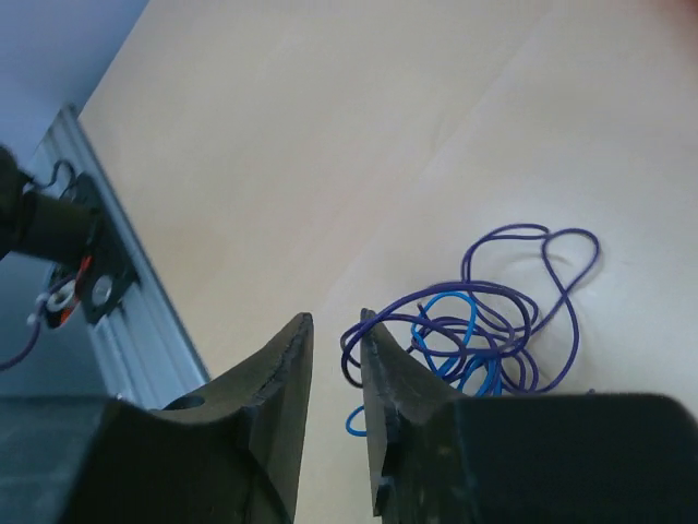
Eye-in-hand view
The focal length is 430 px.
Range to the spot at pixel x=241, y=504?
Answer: 6.8 cm
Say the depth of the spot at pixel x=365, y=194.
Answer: 26.1 cm
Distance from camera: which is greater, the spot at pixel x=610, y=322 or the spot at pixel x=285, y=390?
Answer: the spot at pixel x=610, y=322
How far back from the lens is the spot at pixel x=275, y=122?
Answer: 32.9 cm
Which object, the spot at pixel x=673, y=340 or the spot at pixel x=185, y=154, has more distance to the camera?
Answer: the spot at pixel x=185, y=154
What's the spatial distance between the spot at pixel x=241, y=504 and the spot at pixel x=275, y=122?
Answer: 30.1 cm
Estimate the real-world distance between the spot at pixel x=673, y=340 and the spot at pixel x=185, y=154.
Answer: 37.8 cm
